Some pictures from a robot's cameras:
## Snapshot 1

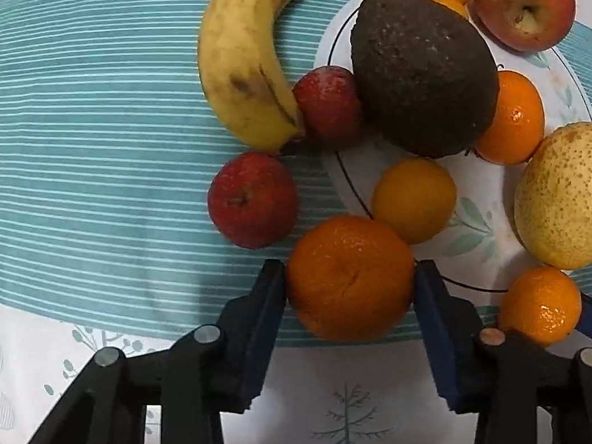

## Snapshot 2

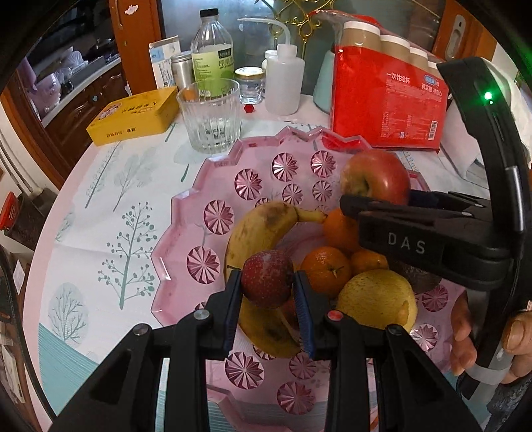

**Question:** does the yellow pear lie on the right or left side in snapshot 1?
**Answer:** Right

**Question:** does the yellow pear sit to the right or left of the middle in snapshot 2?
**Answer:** Right

